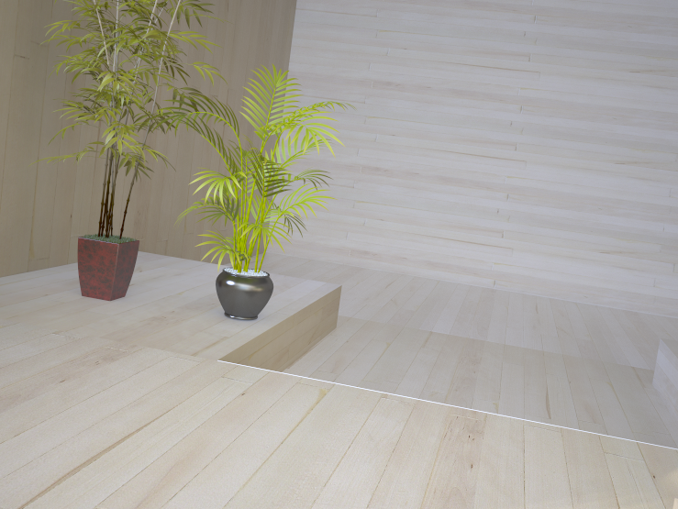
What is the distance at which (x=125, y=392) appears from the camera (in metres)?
2.43

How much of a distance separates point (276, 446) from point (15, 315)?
1.51 meters

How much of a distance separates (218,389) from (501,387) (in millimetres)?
1930

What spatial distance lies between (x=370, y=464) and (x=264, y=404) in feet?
1.59

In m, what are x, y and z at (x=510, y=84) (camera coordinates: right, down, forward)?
(1.55, -1.53, 7.29)

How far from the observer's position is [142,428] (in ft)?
7.06

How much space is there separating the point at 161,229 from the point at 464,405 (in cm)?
268

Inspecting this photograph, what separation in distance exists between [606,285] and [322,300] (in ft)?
12.3

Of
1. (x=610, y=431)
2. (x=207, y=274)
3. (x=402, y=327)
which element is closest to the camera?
(x=610, y=431)

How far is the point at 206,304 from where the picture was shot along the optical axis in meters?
3.84

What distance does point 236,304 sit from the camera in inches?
139

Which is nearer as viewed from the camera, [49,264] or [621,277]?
[49,264]

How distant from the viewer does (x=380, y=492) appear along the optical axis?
1.95 meters

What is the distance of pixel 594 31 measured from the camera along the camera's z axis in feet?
23.3

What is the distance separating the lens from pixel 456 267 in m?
7.55

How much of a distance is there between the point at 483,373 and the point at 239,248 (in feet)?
5.03

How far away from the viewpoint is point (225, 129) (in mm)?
6363

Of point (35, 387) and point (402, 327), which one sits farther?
point (402, 327)

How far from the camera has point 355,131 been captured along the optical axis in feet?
25.1

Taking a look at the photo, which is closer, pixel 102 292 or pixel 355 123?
pixel 102 292

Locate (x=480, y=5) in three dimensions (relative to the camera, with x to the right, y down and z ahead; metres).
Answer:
(1.27, -2.24, 7.28)

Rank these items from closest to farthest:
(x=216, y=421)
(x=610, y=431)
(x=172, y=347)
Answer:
(x=216, y=421) < (x=172, y=347) < (x=610, y=431)

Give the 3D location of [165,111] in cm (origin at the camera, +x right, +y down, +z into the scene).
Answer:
(-113, -93, 527)
